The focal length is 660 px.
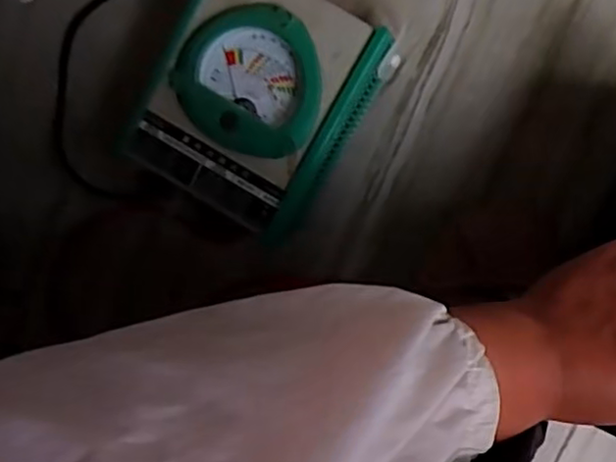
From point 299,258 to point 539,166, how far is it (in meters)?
0.17

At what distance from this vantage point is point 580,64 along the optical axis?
1.372 feet

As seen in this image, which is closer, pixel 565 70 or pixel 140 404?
pixel 140 404

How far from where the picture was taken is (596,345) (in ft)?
0.89

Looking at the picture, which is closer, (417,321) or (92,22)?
(417,321)

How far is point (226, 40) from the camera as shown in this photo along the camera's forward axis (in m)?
0.43

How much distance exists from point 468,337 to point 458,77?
250 mm

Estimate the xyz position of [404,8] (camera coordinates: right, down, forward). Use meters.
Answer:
(0.067, -0.146, 0.449)

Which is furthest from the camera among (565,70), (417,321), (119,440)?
(565,70)

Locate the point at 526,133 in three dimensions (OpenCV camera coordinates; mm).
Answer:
(147, -66, 429)

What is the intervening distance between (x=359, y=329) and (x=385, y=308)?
16 mm

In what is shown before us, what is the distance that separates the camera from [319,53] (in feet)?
1.33

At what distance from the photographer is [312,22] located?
406mm

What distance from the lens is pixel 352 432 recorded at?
0.18 m

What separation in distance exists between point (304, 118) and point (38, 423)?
28.2cm

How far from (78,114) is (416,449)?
0.38 meters

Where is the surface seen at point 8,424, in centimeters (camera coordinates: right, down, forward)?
(-6.0, 4.2, 15.7)

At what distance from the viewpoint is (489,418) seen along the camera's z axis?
240 millimetres

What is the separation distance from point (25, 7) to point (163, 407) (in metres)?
0.43

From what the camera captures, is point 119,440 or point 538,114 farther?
point 538,114

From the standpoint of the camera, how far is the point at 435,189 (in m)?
0.44

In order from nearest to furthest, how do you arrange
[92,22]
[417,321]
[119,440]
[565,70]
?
[119,440]
[417,321]
[565,70]
[92,22]

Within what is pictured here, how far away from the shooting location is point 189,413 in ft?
0.55
